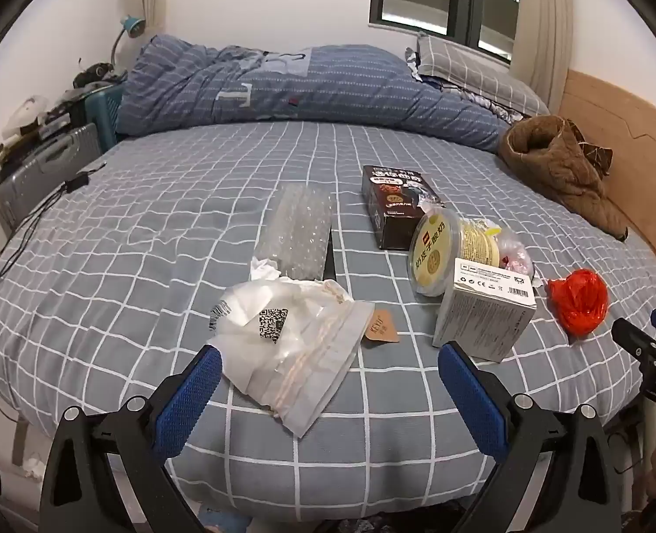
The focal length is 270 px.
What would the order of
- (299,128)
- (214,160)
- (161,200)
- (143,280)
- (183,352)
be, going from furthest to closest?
(299,128) → (214,160) → (161,200) → (143,280) → (183,352)

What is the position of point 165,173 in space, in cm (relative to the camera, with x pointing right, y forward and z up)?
(-34.0, 46.7, 19.7)

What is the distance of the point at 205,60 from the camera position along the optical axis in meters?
0.73

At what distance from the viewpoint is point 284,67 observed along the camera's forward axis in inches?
28.04

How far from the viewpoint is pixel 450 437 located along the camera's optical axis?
15.3 centimetres

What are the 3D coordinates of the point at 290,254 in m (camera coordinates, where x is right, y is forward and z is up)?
(-0.034, 0.241, 0.011)

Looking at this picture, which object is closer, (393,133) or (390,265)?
(390,265)

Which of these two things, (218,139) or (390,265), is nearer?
(390,265)

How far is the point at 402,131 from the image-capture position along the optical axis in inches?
33.13

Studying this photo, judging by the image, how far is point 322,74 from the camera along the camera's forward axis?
2.333 feet

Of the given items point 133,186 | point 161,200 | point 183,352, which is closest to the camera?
point 183,352

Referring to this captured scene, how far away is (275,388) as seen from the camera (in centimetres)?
15.9

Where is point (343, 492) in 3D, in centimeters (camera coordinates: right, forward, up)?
(1.1, 13.8, -15.6)

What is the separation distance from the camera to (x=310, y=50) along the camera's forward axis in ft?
2.49

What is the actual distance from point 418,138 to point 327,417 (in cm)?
87.9

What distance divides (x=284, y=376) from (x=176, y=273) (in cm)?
16.6

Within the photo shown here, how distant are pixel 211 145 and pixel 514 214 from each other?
0.74m

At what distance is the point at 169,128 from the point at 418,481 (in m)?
1.11

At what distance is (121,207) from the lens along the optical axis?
0.36 metres

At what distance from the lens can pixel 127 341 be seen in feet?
0.62

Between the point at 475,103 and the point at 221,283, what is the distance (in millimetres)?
1068

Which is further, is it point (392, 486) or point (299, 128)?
point (299, 128)

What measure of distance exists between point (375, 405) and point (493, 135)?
1.02 metres
